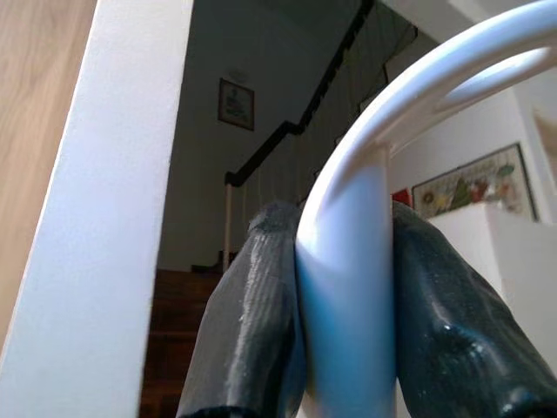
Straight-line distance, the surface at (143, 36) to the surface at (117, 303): 18.3 in.
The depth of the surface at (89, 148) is 20.9 in.
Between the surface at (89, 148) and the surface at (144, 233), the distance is 6.1 in.
